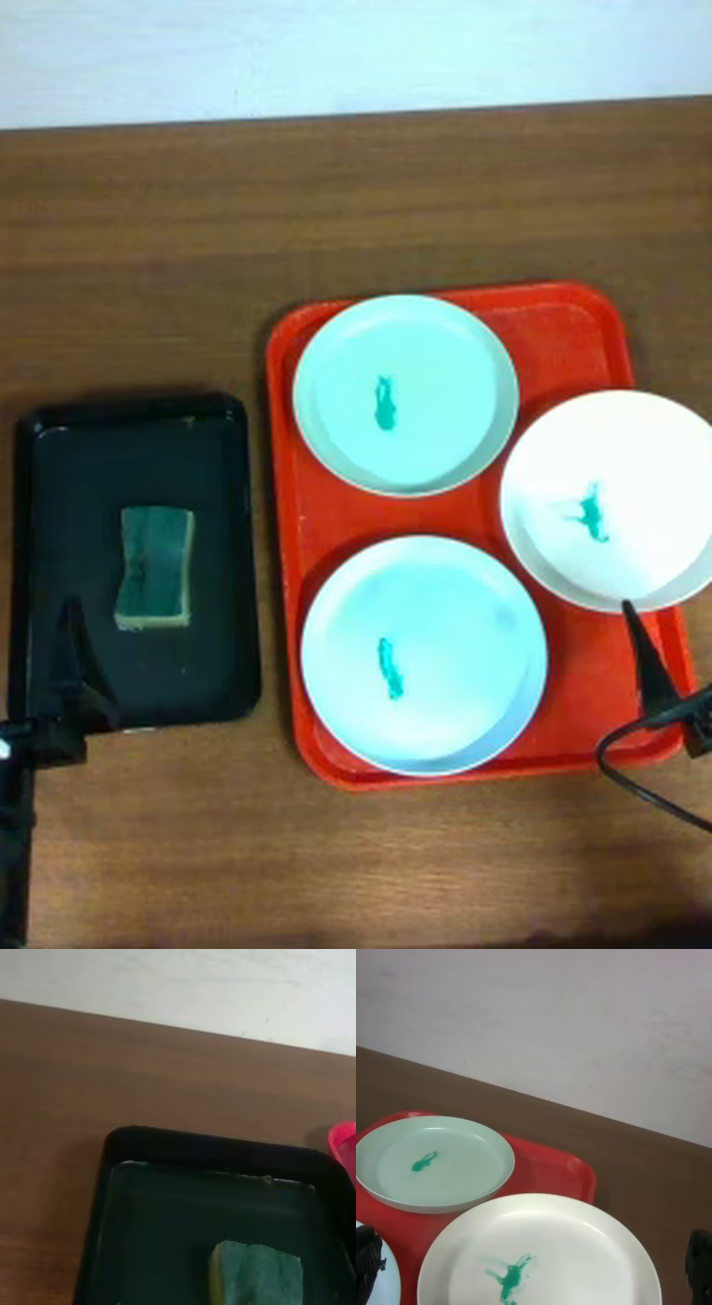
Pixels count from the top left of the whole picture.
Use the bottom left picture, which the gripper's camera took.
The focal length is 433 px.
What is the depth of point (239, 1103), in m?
0.472
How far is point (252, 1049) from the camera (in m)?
0.603
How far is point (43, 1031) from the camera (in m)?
0.542
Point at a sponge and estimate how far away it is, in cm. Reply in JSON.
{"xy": [261, 1278], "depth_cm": 25.8}
